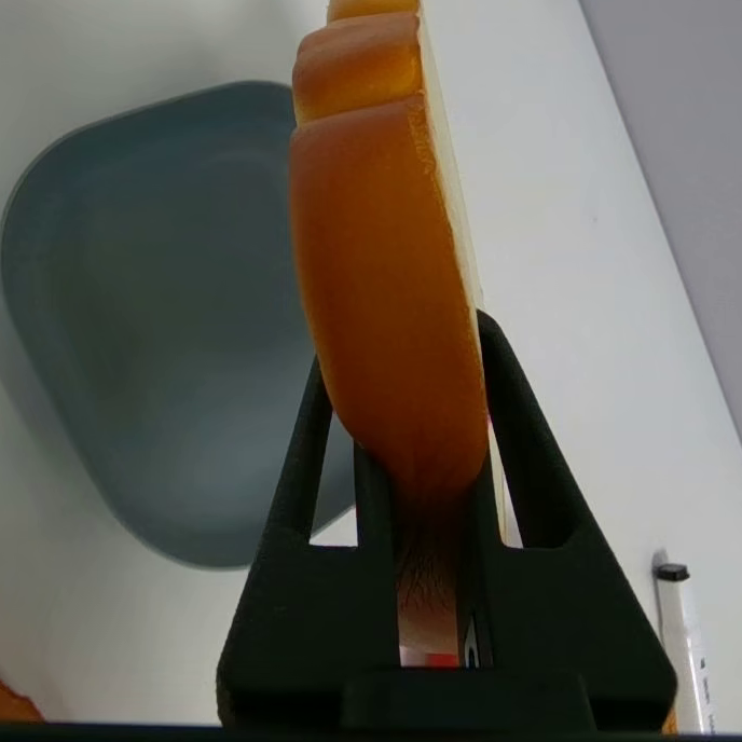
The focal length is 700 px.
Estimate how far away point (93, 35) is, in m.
0.215
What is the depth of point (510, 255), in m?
0.314
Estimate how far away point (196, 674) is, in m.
0.210
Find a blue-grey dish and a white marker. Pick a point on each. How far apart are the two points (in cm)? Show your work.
Blue-grey dish: at (145, 247), depth: about 21.0 cm
White marker: at (681, 637), depth: about 33.3 cm
Difference in the image plane: about 27.7 cm
Depth difference = 33.3 - 21.0 = 12.3 cm
Straight-line distance = sqrt(difference in the image plane^2 + depth difference^2) = sqrt(27.7^2 + 12.3^2) = 30.3 cm
